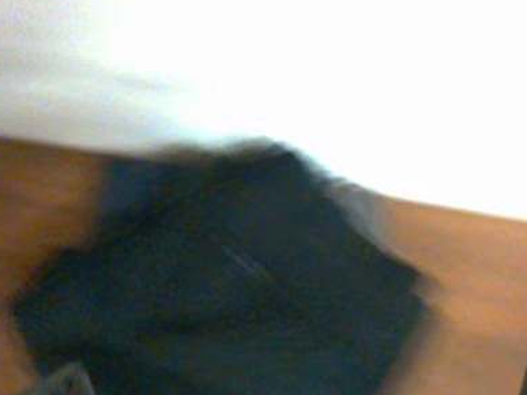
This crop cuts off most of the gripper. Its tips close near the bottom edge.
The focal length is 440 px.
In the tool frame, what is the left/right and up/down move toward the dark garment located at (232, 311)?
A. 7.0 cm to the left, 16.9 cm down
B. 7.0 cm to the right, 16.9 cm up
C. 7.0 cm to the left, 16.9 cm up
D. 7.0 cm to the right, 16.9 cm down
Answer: A.
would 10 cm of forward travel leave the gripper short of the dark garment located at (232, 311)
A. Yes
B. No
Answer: A.
